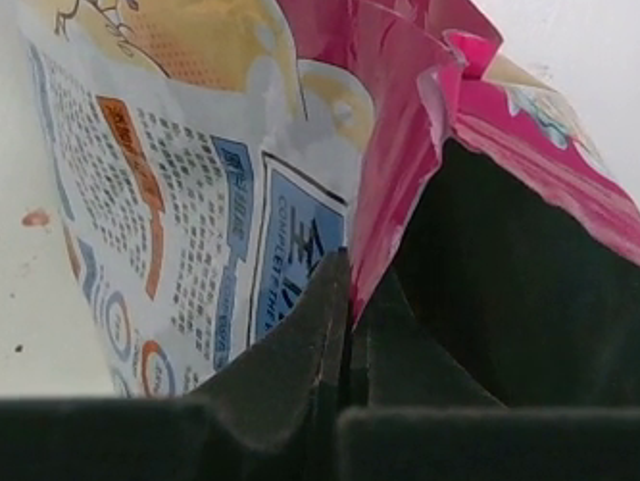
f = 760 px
Compute the depth of the spot at pixel 408,353 in camera coordinates. Answer in a sentence. The depth of the spot at pixel 408,353 is 0.096 metres.
depth of the spot at pixel 458,460
Answer in a sentence. From the lens, the spot at pixel 458,460 is about 0.033 metres away.
Depth of the spot at pixel 168,4 from the viewer? Answer in a sentence. In camera coordinates, the spot at pixel 168,4 has a depth of 0.204 metres.
Find the depth of the spot at pixel 291,162. Answer in a sentence. The image puts the spot at pixel 291,162 at a depth of 0.174 metres.
Depth of the spot at pixel 181,133 from the viewer? Answer in a sentence. The spot at pixel 181,133 sits 0.212 metres from the camera.
Using depth, how far is the spot at pixel 314,70 from the spot at pixel 168,4? Answer in a sentence. The Euclidean distance from the spot at pixel 314,70 to the spot at pixel 168,4 measures 0.063 metres.
What's the range from the camera to the spot at pixel 264,464? Answer in a sentence. The distance from the camera to the spot at pixel 264,464 is 0.045 metres.
